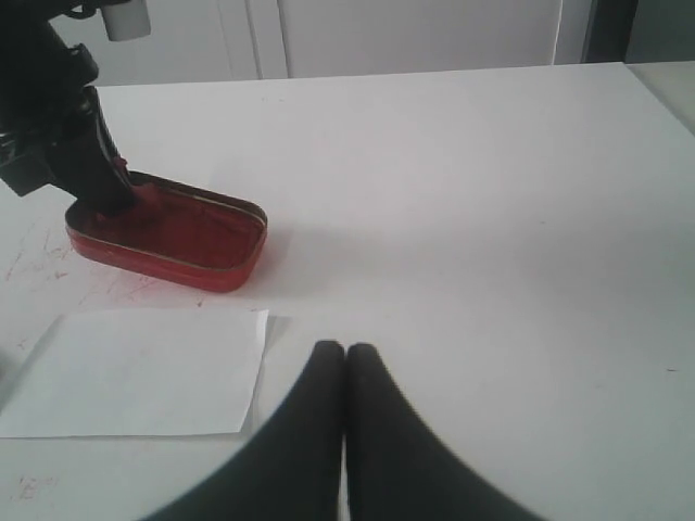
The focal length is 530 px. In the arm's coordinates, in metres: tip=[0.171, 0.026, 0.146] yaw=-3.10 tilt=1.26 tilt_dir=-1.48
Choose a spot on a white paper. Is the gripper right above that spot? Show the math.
White paper: pixel (137, 370)
Where the gripper would land: below the image
Offset right in the image ≈ -0.150 m
Offset up in the image ≈ 0.138 m
Image right, in the arm's axes = (cos(yaw), sin(yaw)) = (cos(-3.10), sin(-3.10)) = (-0.999, -0.042)
Image up, in the arm's axes = (-sin(yaw), cos(yaw)) = (0.042, -0.999)
Move = offset right × image right + offset up × image up = -0.150 × (-0.999, -0.042) + 0.138 × (0.042, -0.999) = (0.156, -0.132) m
Goal = tip + move = (0.171, 0.026) + (0.156, -0.132) = (0.327, -0.106) m
Distance to move = √(0.156² + (-0.132)²) = 0.204 m
Lined up (within 0.02 m)? 0.204 ≥ 0.02, so no
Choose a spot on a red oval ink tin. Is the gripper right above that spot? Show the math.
Red oval ink tin: pixel (179, 233)
Where the gripper would land: below the image
Offset right in the image ≈ -0.140 m
Offset up in the image ≈ 0.241 m
Image right, in the arm's axes = (cos(yaw), sin(yaw)) = (cos(-3.10), sin(-3.10)) = (-0.999, -0.042)
Image up, in the arm's axes = (-sin(yaw), cos(yaw)) = (0.042, -0.999)
Move = offset right × image right + offset up × image up = -0.140 × (-0.999, -0.042) + 0.241 × (0.042, -0.999) = (0.150, -0.235) m
Goal = tip + move = (0.171, 0.026) + (0.150, -0.235) = (0.321, -0.209) m
Distance to move = √(0.150² + (-0.235)²) = 0.279 m
Lined up (within 0.02 m)? 0.279 ≥ 0.02, so no
